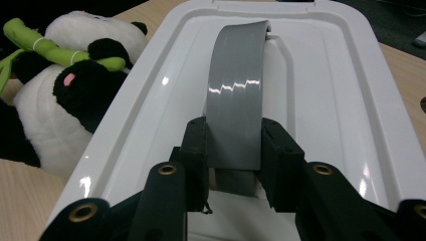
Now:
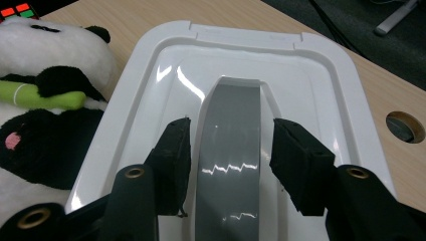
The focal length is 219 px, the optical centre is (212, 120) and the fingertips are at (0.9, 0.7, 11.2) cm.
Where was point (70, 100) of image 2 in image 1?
[113, 63]
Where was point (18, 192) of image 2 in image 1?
[67, 136]
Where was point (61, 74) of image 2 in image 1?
[108, 43]
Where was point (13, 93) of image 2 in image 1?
[71, 56]
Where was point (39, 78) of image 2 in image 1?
[90, 46]
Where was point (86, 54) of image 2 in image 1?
[127, 37]
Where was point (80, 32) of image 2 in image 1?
[124, 22]
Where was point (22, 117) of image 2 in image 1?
[77, 64]
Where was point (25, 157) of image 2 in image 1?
[77, 88]
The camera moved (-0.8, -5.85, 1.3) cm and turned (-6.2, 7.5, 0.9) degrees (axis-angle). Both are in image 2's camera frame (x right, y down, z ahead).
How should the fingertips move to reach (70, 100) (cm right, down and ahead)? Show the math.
In image 1: (113, 63)
Lens distortion: small
With the camera's turn undone = (113, 63) rotated by (6.2, -7.5, -0.9) degrees = (70, 33)
Shift in y = 33 - 100 = -67 px
Pixels from centre = 33 - 120 = -87 px
Depth = (focal length * move down - pixels from centre * move ahead) / shift = (219 * (-5.85) - (-87) * 1.3) / (-67) = (-1281.15 - (-113.1)) / (-67) = -1168.05 / (-67) = 17.4 cm
Right of the camera = (x - centre x) * depth / focal length = (70 - 212) * 17.4 / 219 = -11.3 cm
Down from the camera = (y - centre y) * depth / focal length = (100 - 120) * 17.4 / 219 = -1.6 cm
From the fingertips = (right, down, depth) - fingertips = (-11.3, -1.6, 17.4) - (0.9, 0.7, 11.2) = (-12.2, -2.3, 6.2) cm
Is that point where the fingertips would close? no
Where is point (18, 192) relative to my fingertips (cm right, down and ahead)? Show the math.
In image 1: (67, 136)
Lens distortion: small
With the camera's turn undone = (67, 136) rotated by (6.2, -7.5, -0.9) degrees = (22, 115)
Shift in y = 115 - 192 = -77 px
Pixels from centre = 115 - 120 = -5 px
Depth = (focal length * move down - pixels from centre * move ahead) / shift = (219 * (-5.85) - (-5) * 1.3) / (-77) = (-1281.15 - (-6.5)) / (-77) = -1274.65 / (-77) = 16.6 cm
Right of the camera = (x - centre x) * depth / focal length = (18 - 212) * 16.6 / 219 = -14.7 cm
Down from the camera = (y - centre y) * depth / focal length = (192 - 120) * 16.6 / 219 = 5.5 cm
From the fingertips = (right, down, depth) - fingertips = (-14.7, 5.5, 16.6) - (0.9, 0.7, 11.2) = (-15.6, 4.8, 5.4) cm
Is that point where the fingertips would close? no
